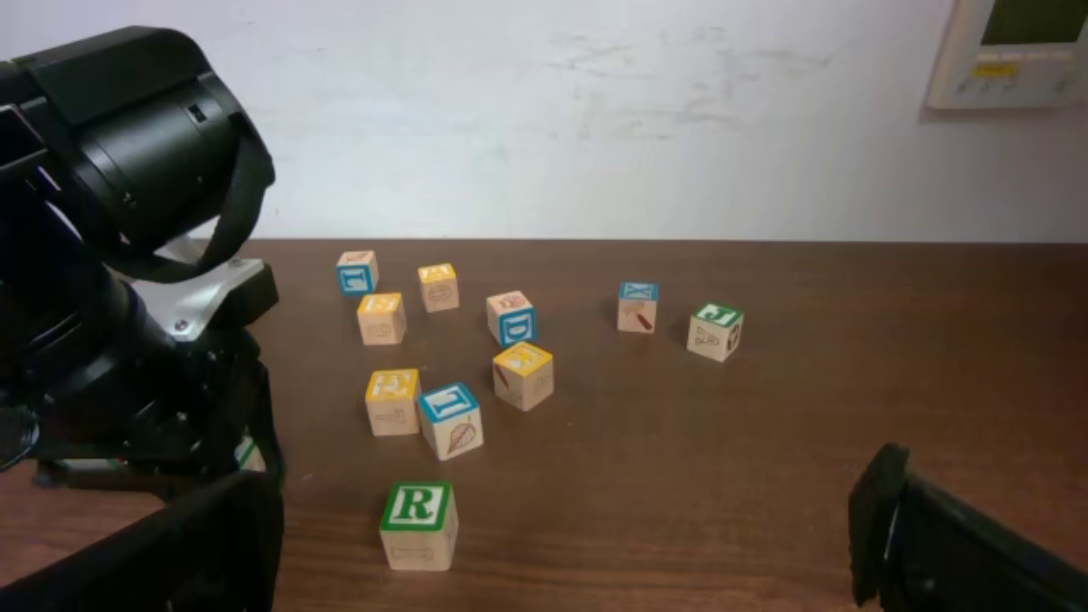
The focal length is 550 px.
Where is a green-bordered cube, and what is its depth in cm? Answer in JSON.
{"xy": [420, 509], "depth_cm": 26.6}
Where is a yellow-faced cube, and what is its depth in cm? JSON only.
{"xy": [522, 366], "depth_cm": 36.8}
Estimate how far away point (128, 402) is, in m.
0.196
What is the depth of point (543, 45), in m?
0.535
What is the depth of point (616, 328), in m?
0.464
